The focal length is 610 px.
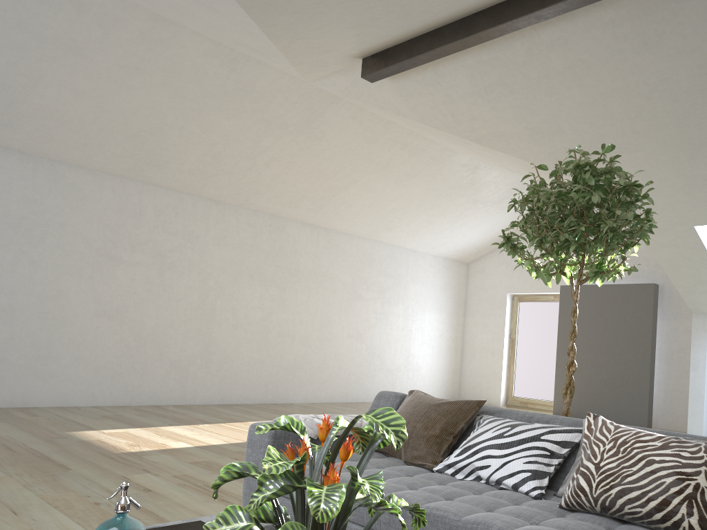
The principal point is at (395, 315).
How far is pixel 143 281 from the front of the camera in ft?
25.1

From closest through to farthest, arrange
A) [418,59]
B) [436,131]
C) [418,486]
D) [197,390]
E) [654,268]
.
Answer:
[418,486] → [418,59] → [436,131] → [197,390] → [654,268]

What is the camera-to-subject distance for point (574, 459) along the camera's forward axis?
8.19 ft

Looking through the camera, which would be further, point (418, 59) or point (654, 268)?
point (654, 268)

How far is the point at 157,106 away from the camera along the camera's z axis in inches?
253

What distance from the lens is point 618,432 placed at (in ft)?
7.02

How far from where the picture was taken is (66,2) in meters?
5.06

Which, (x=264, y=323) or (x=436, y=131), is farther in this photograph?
(x=264, y=323)

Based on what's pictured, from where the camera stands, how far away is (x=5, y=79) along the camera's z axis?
5.68 m

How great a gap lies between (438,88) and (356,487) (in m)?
5.47

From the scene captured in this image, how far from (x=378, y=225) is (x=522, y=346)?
3.75 meters

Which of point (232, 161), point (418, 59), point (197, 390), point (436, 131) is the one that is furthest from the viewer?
point (197, 390)

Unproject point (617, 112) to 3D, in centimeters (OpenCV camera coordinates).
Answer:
(198, -181, 547)

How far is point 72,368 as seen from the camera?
23.2 ft

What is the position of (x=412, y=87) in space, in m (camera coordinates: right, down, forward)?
(0.16, -2.25, 6.06)

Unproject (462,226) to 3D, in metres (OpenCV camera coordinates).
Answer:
(1.16, -1.56, 10.69)

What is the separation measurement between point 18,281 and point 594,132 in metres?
6.19

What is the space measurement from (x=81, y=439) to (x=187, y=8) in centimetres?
347

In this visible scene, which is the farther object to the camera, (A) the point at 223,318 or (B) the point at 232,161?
(A) the point at 223,318

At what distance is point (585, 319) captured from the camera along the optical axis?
10226 millimetres

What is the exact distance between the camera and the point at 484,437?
2572 millimetres

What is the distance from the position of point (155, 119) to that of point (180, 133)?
0.35m

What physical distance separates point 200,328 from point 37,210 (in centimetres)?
237
